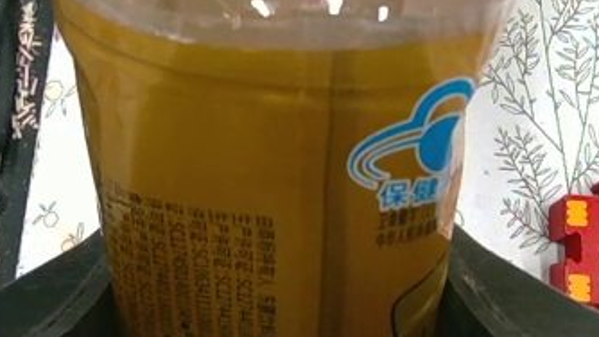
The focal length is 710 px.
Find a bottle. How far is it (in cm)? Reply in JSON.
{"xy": [282, 17], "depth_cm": 6.7}
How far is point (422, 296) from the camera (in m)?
0.09
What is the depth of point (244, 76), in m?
0.07
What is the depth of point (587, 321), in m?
0.08
